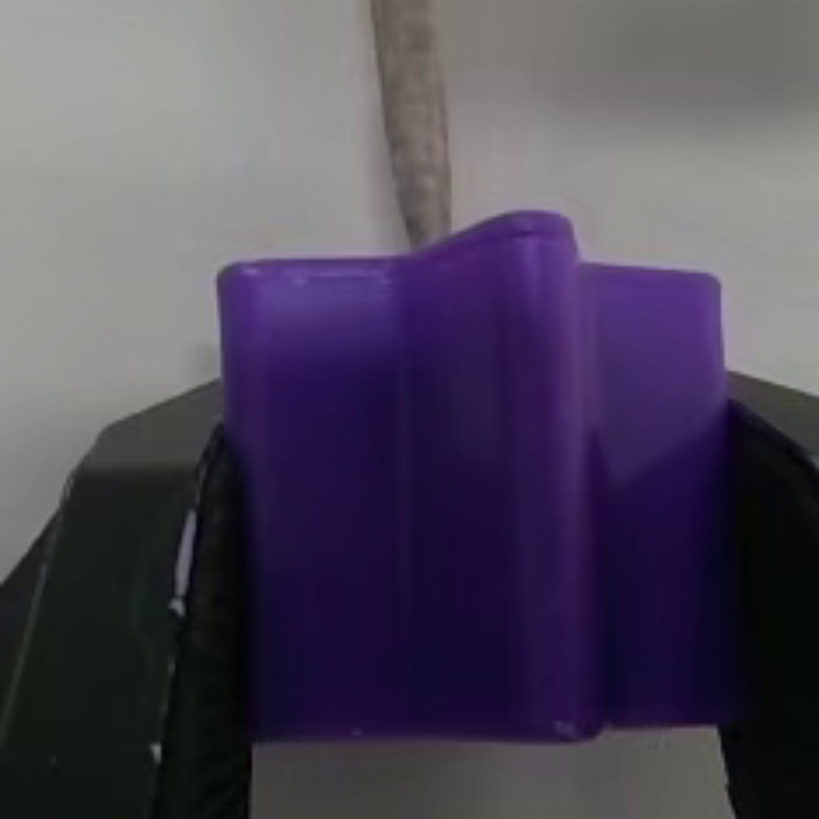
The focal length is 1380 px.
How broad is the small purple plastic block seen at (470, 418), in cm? 2.9 centimeters
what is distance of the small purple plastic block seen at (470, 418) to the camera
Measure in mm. 81 millimeters
